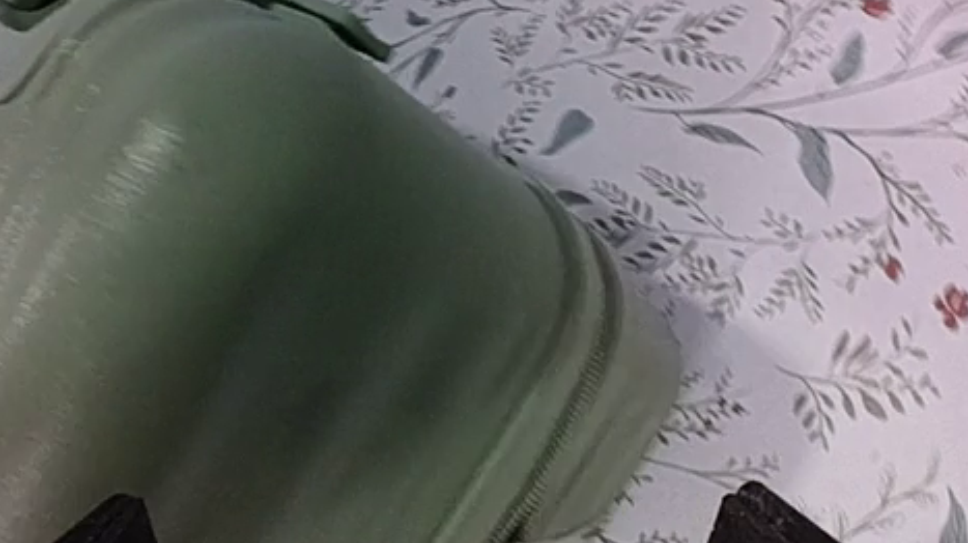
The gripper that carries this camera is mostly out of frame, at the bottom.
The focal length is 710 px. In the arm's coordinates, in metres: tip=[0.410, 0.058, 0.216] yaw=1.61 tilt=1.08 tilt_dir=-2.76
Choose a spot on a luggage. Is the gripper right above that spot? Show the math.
Luggage: pixel (158, 253)
Where the gripper would land: (716, 528)
Offset right in the picture ≈ -0.042 m
Offset up in the picture ≈ 0.048 m
Picture right, in the arm's axes = (cos(yaw), sin(yaw)) = (cos(1.61), sin(1.61)) = (-0.039, 0.999)
Picture up, in the arm's axes = (-sin(yaw), cos(yaw)) = (-0.999, -0.039)
Move = offset right × picture right + offset up × picture up = -0.042 × (-0.039, 0.999) + 0.048 × (-0.999, -0.039) = (-0.046, -0.044) m
Target = tip + move = (0.410, 0.058) + (-0.046, -0.044) = (0.364, 0.014) m
Distance to move = √((-0.046)² + (-0.044)²) = 0.064 m
Lined up (within 0.02 m)? 0.064 ≥ 0.02, so no
